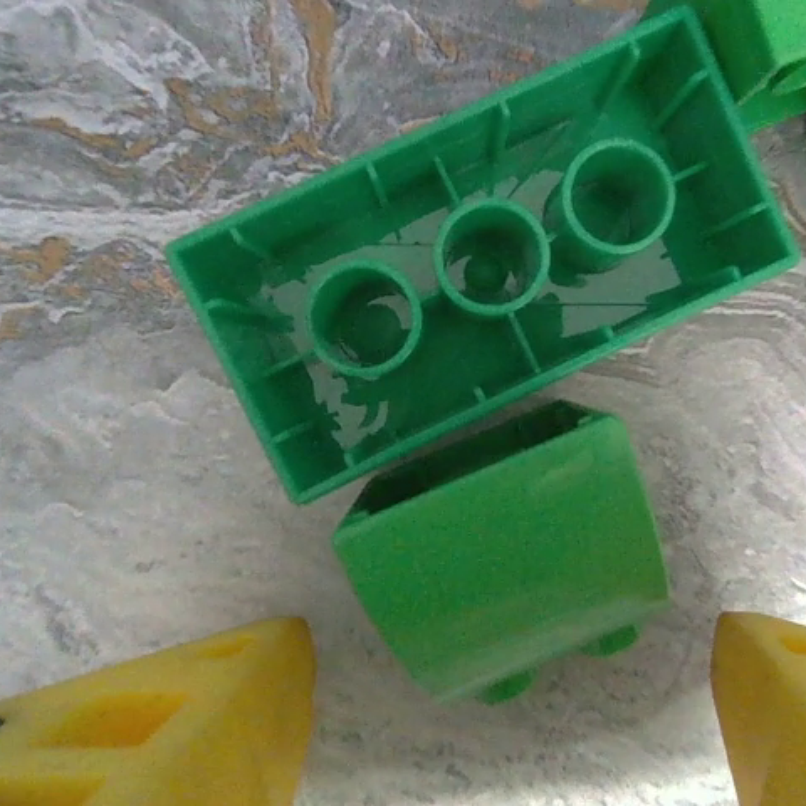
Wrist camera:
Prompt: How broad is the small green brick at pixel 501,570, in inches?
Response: 1.2

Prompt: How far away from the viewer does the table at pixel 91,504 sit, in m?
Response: 0.094

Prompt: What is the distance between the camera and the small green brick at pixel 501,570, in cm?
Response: 6.9

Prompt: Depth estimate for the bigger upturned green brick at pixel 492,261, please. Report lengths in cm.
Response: 9.4

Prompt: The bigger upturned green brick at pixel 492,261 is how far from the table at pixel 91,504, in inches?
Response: 2.6

